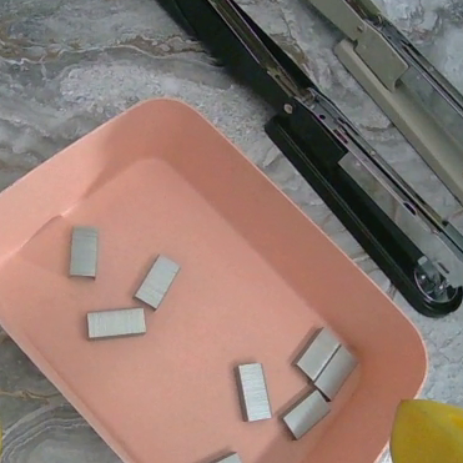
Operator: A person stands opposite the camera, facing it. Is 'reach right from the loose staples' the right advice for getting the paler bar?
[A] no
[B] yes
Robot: A
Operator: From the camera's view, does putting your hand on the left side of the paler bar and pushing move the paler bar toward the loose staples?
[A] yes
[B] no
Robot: B
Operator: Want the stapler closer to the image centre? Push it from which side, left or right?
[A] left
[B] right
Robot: B
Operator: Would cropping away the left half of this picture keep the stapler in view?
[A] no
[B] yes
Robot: B
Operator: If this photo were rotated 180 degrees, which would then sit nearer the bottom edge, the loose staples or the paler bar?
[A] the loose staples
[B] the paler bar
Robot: B
